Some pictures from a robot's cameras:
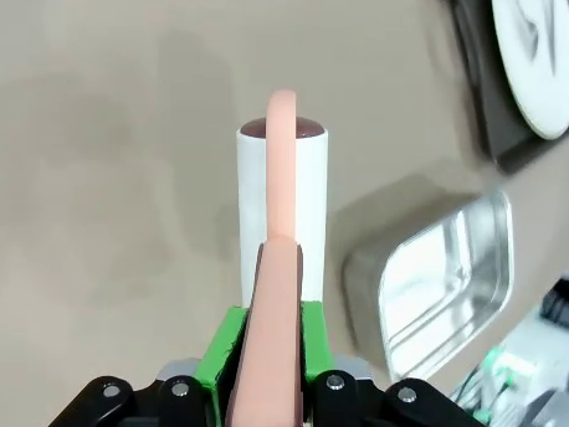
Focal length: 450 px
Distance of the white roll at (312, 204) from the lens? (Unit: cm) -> 19.9 centimetres
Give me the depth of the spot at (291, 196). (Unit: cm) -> 17.7 centimetres
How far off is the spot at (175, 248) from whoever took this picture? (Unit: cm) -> 28.9 centimetres
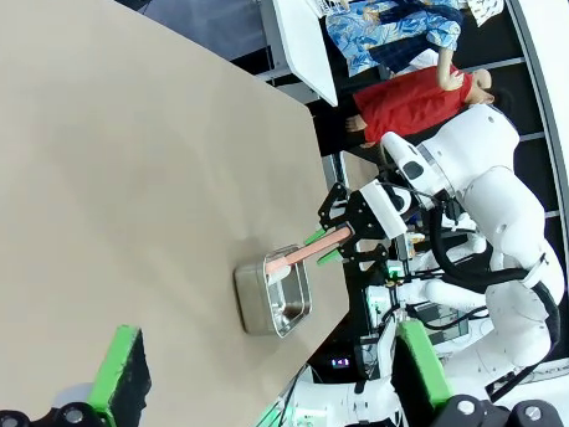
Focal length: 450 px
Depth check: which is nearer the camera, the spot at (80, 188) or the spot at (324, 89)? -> The spot at (80, 188)
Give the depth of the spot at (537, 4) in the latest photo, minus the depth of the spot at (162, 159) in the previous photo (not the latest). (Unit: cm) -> 305.7 centimetres
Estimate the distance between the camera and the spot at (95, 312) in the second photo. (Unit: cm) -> 38.6 centimetres
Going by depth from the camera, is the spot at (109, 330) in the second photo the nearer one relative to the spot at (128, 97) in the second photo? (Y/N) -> Y
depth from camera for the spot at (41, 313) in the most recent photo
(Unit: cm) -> 32.9 centimetres
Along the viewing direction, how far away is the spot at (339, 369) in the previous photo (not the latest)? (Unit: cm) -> 11.6 centimetres
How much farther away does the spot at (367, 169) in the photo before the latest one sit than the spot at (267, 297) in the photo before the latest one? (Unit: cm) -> 22.4 centimetres
